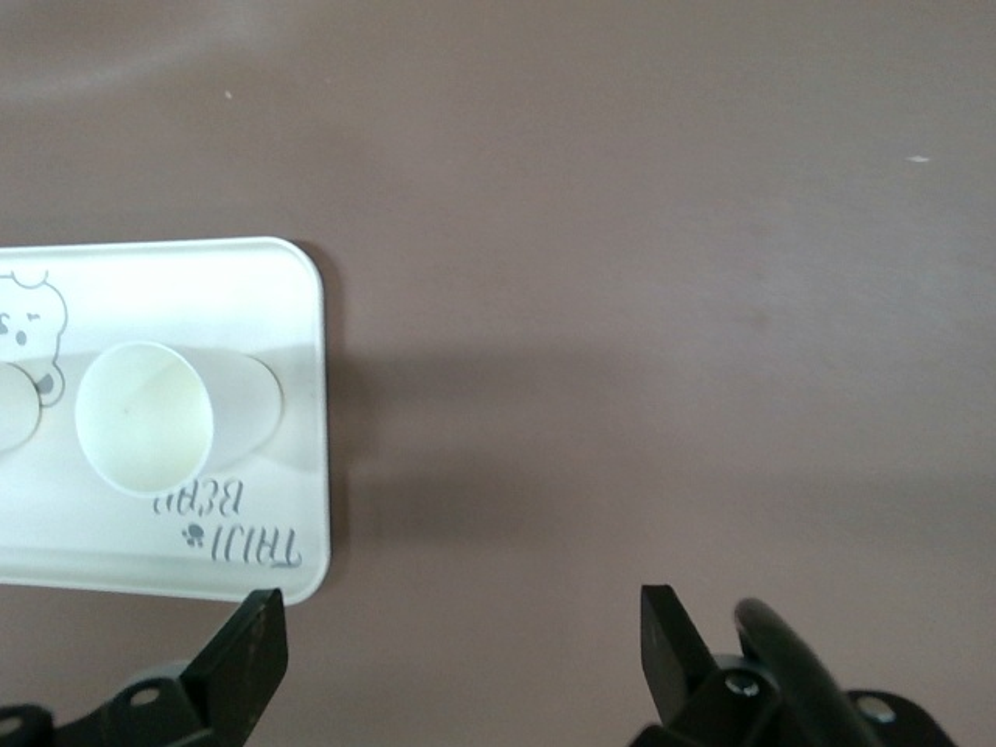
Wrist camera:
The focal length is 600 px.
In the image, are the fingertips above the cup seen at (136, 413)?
No.
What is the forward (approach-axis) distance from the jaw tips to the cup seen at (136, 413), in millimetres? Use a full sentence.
In the pointing direction, the distance still to close between the jaws and the cup seen at (136, 413) is 162 millimetres.
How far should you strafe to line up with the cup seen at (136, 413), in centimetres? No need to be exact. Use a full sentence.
The left-right offset of the cup seen at (136, 413) with respect to the end effector is 18 centimetres left.
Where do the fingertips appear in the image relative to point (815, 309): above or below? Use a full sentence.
In the image, the fingertips are below point (815, 309).
